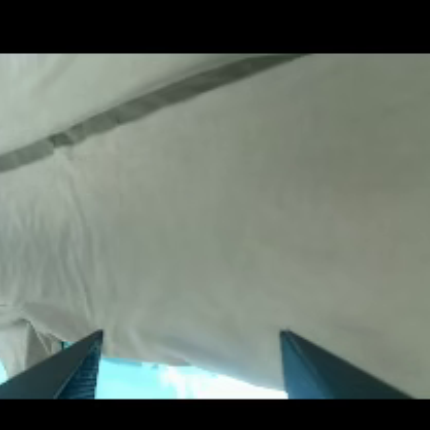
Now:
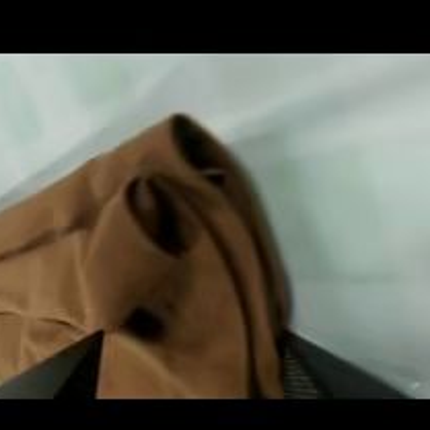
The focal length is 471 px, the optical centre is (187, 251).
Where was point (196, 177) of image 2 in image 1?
out of view
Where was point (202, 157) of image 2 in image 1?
out of view
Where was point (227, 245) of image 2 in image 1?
out of view
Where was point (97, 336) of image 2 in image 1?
on the gripper
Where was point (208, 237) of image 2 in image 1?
out of view
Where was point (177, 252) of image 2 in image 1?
out of view
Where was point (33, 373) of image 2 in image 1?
on the gripper
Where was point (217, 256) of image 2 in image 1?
out of view
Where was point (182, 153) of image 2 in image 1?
out of view
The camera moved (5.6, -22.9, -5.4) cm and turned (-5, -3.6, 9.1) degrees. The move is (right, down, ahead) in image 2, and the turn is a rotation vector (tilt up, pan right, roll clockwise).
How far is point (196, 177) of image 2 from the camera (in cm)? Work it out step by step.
Match in image 1: out of view, so can't triangulate
Estimated depth ≈ 16.7 cm
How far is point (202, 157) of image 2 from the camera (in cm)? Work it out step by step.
Match in image 1: out of view, so can't triangulate
Estimated depth ≈ 16.7 cm
